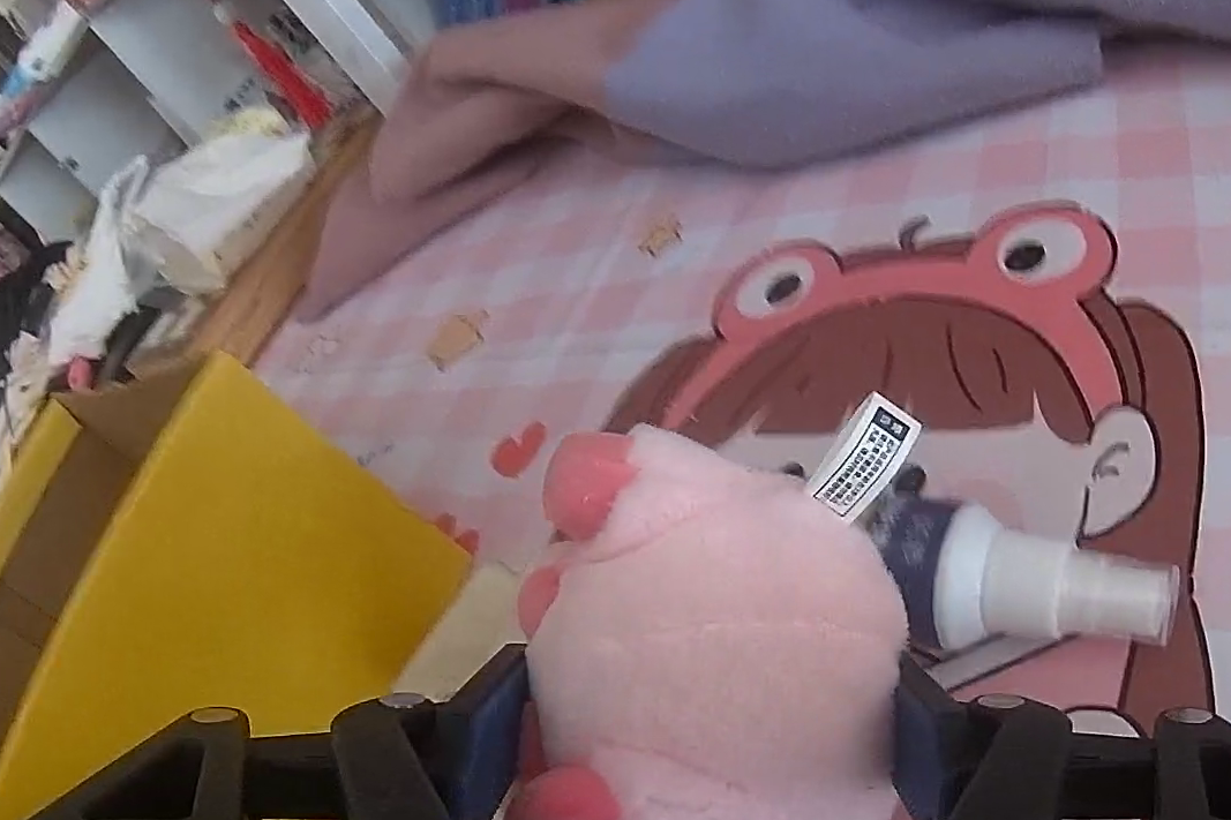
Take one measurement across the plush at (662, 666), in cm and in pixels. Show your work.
Physical span ≈ 5.3 cm
Edge pixels: (527, 661), (899, 677)
Apparent span = √((899 − 527)² + (677 − 661)²) = 372 px
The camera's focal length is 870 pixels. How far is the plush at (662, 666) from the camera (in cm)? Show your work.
Depth = focal length × physical span / apparent span = 870 × 5.3 / 372 = 12.4 cm
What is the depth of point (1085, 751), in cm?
8.5
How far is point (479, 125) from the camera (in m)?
0.41
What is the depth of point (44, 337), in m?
0.79
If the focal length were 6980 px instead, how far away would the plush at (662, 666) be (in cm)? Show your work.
Depth = focal length × physical span / apparent span = 6980 × 5.3 / 372 = 99.4 cm
